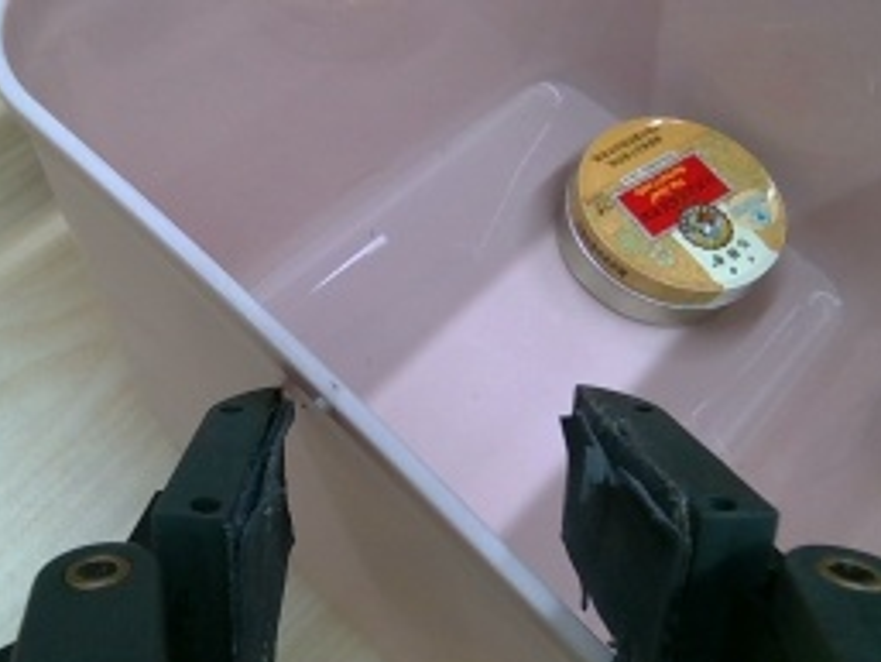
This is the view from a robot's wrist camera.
Q: The round gold tin width? [inches]
A: 2.6
